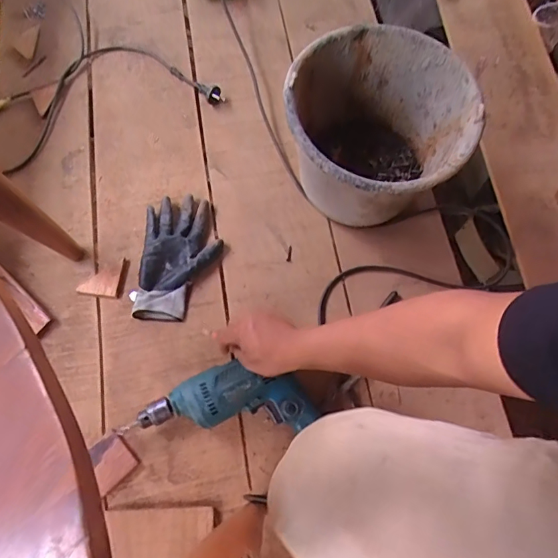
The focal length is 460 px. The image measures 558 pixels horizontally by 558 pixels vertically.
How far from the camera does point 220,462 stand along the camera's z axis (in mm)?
652

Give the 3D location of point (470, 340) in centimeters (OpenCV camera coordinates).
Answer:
(16.2, 5.2, 38.5)

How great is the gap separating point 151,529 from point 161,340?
0.260 m

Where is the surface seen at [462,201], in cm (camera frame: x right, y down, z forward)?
(56.0, -23.6, 139.1)

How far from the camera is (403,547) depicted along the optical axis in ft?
0.953

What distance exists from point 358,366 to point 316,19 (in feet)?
2.661

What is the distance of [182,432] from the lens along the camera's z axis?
66.7cm

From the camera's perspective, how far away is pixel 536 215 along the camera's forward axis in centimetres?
78.8

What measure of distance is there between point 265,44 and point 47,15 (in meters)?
0.444

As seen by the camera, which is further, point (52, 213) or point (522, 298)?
point (52, 213)

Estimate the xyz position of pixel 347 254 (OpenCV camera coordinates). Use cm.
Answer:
(11.5, -4.1, 76.2)

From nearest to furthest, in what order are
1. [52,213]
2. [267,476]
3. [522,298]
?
[522,298] → [267,476] → [52,213]

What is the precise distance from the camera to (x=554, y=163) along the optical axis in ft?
2.573

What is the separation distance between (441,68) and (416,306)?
41.8cm

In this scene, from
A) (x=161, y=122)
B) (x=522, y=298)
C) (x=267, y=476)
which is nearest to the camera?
(x=522, y=298)

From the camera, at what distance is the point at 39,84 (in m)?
0.880

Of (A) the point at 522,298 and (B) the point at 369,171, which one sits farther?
(B) the point at 369,171

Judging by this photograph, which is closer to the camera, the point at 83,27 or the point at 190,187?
the point at 190,187

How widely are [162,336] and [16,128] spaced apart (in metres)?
0.487

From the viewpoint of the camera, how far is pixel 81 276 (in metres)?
0.745

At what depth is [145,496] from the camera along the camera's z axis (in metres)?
0.630

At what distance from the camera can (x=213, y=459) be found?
653 mm

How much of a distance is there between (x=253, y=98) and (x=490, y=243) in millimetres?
992
